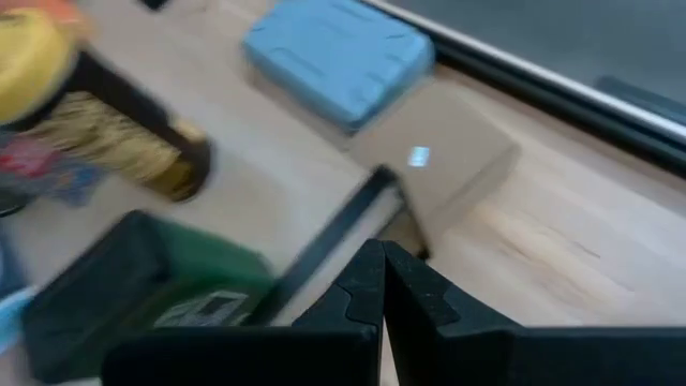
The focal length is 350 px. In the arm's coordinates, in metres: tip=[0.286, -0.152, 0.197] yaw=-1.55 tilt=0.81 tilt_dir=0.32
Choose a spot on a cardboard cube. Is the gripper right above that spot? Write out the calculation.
Cardboard cube: pixel (435, 176)
Where the gripper would land: (435, 308)
Offset right in the image ~ 0.013 m
Offset up in the image ~ 0.097 m
Image right, in the arm's axes = (cos(yaw), sin(yaw)) = (cos(-1.55), sin(-1.55)) = (0.021, -1.000)
Image up, in the arm's axes = (-sin(yaw), cos(yaw)) = (1.000, 0.021)
Move = offset right * image right + offset up * image up = 0.013 * (0.021, -1.000) + 0.097 * (1.000, 0.021) = (0.097, -0.011) m
Goal = tip + move = (0.286, -0.152) + (0.097, -0.011) = (0.383, -0.163) m
Length of the move = sqrt(0.097**2 + (-0.011)**2) = 0.098 m
Lined up (within 0.02 m)? 0.098 >= 0.02, so no
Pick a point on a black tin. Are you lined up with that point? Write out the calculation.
Black tin: pixel (140, 290)
Where the gripper would land: (435, 308)
Offset right in the image ~ -0.070 m
Offset up in the image ~ -0.012 m (measured parallel to the ground, though from here the point appears above the landing spot)
Image right, in the arm's axes = (cos(yaw), sin(yaw)) = (cos(-1.55), sin(-1.55)) = (0.021, -1.000)
Image up, in the arm's axes = (-sin(yaw), cos(yaw)) = (1.000, 0.021)
Move = offset right * image right + offset up * image up = -0.070 * (0.021, -1.000) + (-0.012) * (1.000, 0.021) = (-0.013, 0.070) m
Goal = tip + move = (0.286, -0.152) + (-0.013, 0.070) = (0.273, -0.082) m
Length of the move = sqrt((-0.013)**2 + 0.070**2) = 0.071 m
Lined up (within 0.02 m)? 0.071 >= 0.02, so no
